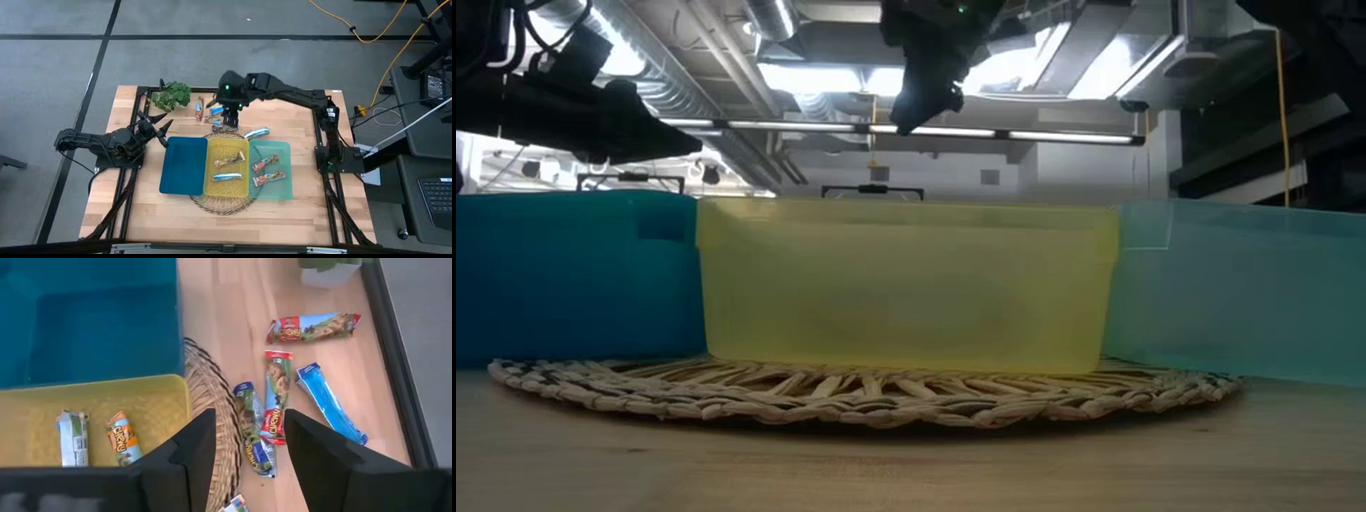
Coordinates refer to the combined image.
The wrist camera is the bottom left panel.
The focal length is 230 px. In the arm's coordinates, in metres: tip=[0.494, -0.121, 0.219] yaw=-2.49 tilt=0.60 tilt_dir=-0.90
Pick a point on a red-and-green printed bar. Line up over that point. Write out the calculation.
Red-and-green printed bar: pixel (313, 327)
Going straight down, the gripper lands at: (235, 435)
Gap right in the image: about 0.112 m
Gap up in the image: about 0.152 m
Image right, in the arm's axes = (cos(yaw), sin(yaw)) = (cos(-2.49), sin(-2.49)) = (-0.795, -0.606)
Image up, in the arm's axes = (-sin(yaw), cos(yaw)) = (0.606, -0.795)
Move = gap right * image right + gap up * image up = 0.112 * (-0.795, -0.606) + 0.152 * (0.606, -0.795) = (0.003, -0.189) m
Goal = tip + move = (0.494, -0.121) + (0.003, -0.189) = (0.497, -0.310) m
Length of the move = sqrt(0.003^2 + (-0.189)^2) = 0.189 m
Already lined up (within 0.02 m)? 0.189 >= 0.02, so no
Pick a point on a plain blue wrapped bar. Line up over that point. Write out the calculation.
Plain blue wrapped bar: pixel (330, 402)
Going straight down, the gripper lands at: (235, 435)
Gap right in the image: about 0.129 m
Gap up in the image: about 0.044 m
Image right, in the arm's axes = (cos(yaw), sin(yaw)) = (cos(-2.49), sin(-2.49)) = (-0.795, -0.606)
Image up, in the arm's axes = (-sin(yaw), cos(yaw)) = (0.606, -0.795)
Move = gap right * image right + gap up * image up = 0.129 * (-0.795, -0.606) + 0.044 * (0.606, -0.795) = (-0.076, -0.113) m
Goal = tip + move = (0.494, -0.121) + (-0.076, -0.113) = (0.418, -0.234) m
Length of the move = sqrt((-0.076)^2 + (-0.113)^2) = 0.136 m
Already lined up (within 0.02 m)? 0.136 >= 0.02, so no
